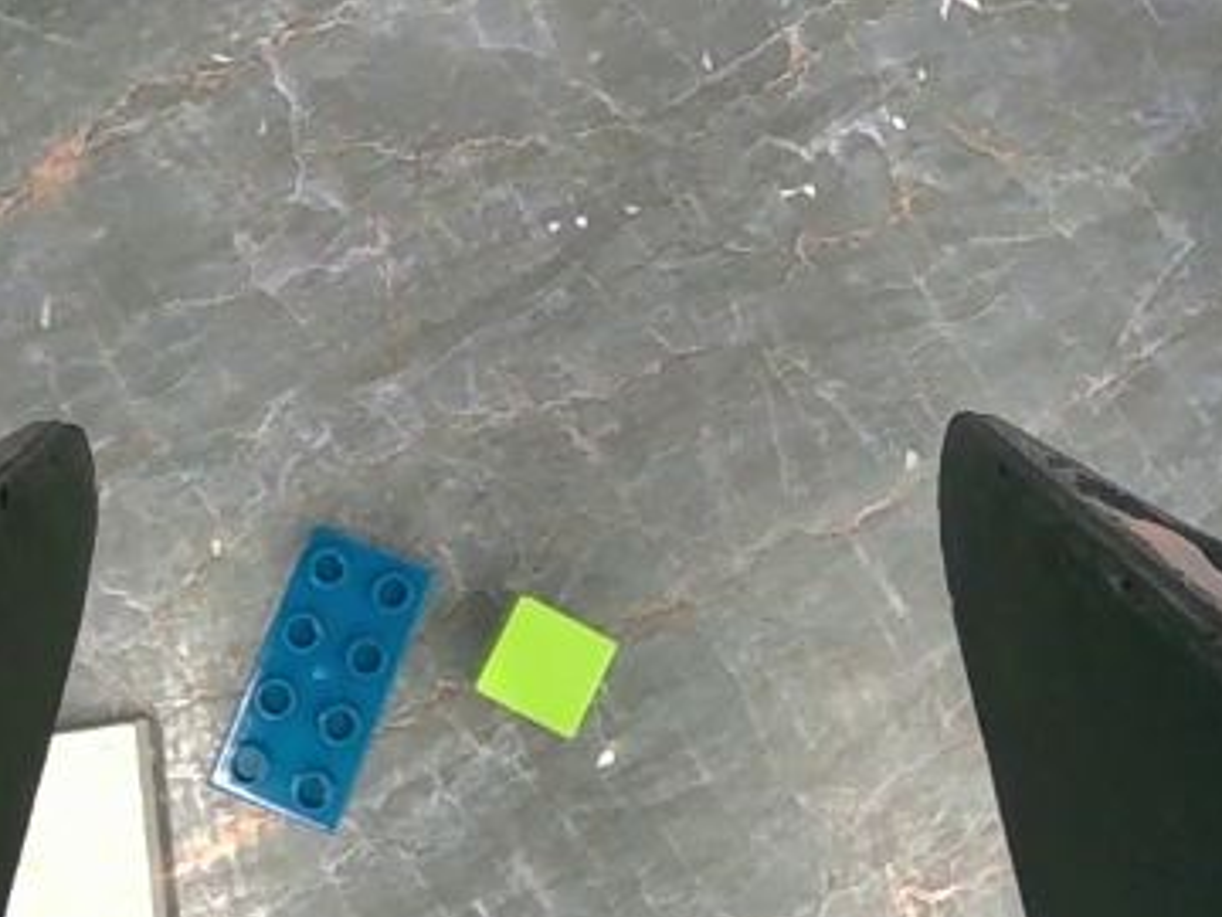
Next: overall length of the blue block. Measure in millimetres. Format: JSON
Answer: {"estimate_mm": 62}
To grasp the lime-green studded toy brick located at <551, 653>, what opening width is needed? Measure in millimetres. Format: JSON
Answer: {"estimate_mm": 25}
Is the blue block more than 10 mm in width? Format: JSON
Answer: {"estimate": true}
